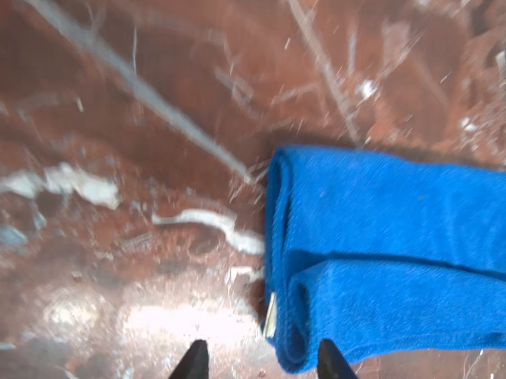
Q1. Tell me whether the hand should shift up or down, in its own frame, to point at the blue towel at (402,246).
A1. down

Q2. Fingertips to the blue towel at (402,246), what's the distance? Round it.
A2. ~15 cm

